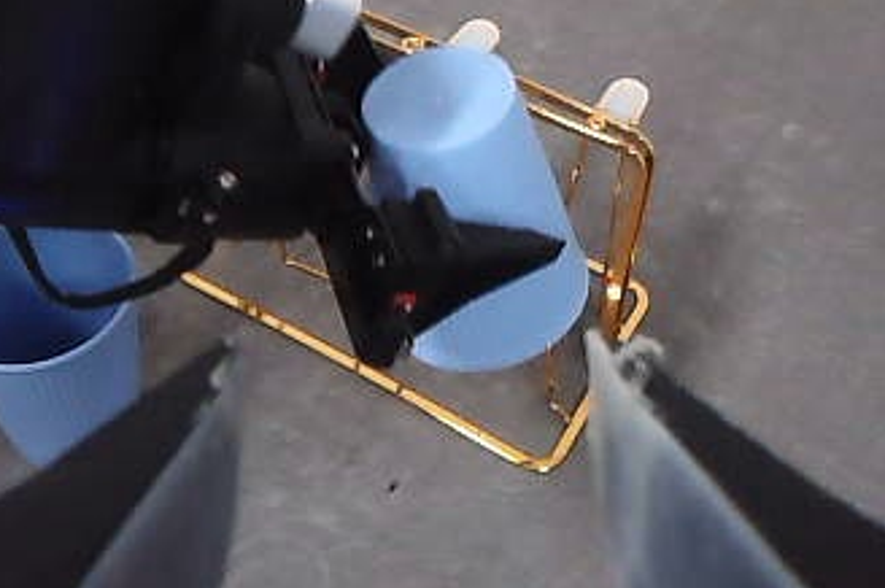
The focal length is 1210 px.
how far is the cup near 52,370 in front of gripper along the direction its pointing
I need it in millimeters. 307 millimeters
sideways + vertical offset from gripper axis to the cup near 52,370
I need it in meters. left: 0.153 meters; down: 0.192 meters
